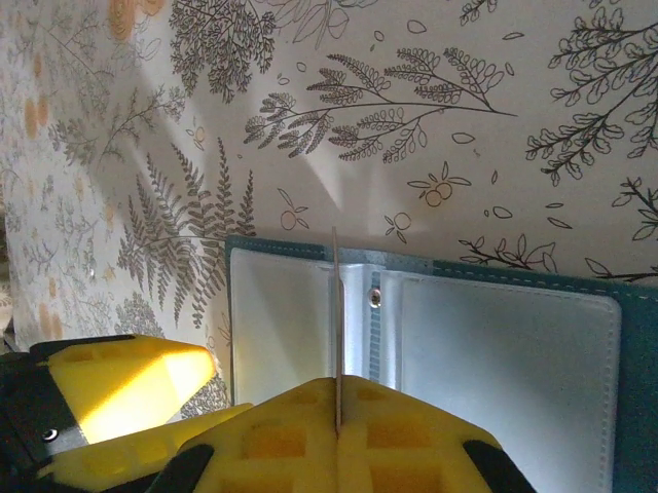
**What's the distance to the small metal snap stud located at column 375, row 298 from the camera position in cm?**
13

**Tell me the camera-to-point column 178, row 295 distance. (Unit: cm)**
23

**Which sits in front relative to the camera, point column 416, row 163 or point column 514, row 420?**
point column 514, row 420

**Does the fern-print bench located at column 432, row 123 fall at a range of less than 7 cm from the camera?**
No

